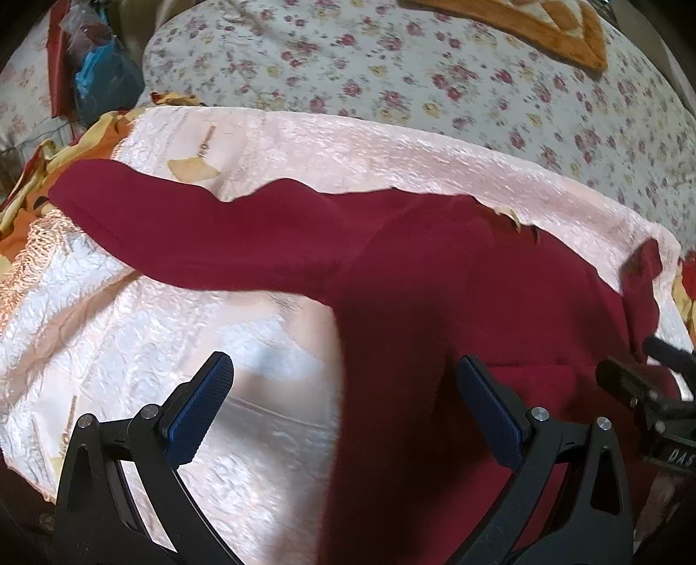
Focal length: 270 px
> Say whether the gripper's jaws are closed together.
No, they are apart.
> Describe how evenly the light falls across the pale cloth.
The light is uneven, with soft shadows falling over the lower part of the cloth.
> the point at (550, 320) further than 30 cm from cam
Reply YES or NO.
NO
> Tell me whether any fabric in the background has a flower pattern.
Yes, the pale fabric at the back is printed with small flowers.
